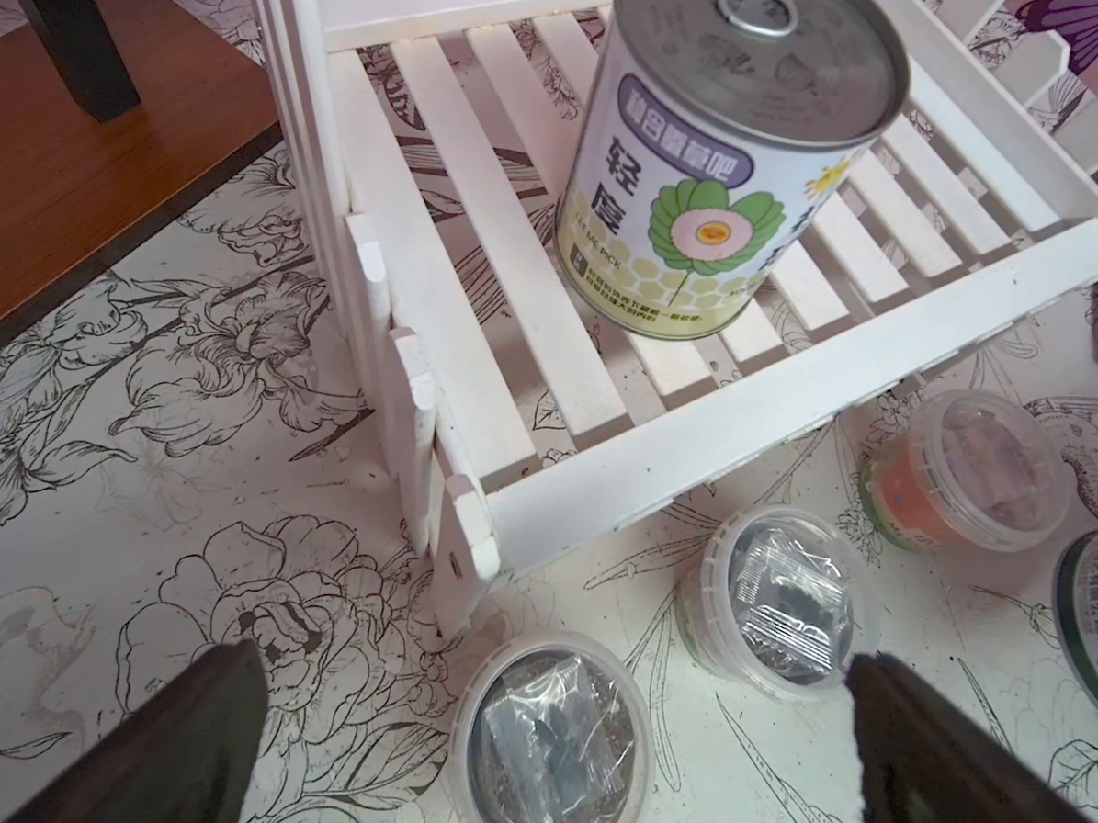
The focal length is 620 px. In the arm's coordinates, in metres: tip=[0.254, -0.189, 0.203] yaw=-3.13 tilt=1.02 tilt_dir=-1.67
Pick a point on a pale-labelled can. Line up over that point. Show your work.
Pale-labelled can: pixel (734, 145)
Where the gripper would land: (489, 707)
Gap right in the image ≈ 0.036 m
Gap up in the image ≈ 0.096 m
Image right, in the arm's axes = (cos(yaw), sin(yaw)) = (cos(-3.13), sin(-3.13)) = (-1.000, -0.012)
Image up, in the arm's axes = (-sin(yaw), cos(yaw)) = (0.012, -1.000)
Move = gap right · image right + gap up · image up = 0.036 · (-1.000, -0.012) + 0.096 · (0.012, -1.000) = (-0.035, -0.096) m
New position = tip + move = (0.254, -0.189) + (-0.035, -0.096) = (0.219, -0.285) m
Length of the move = √((-0.035)² + (-0.096)²) = 0.102 m
Already lined up (within 0.02 m)? 0.102 ≥ 0.02, so no
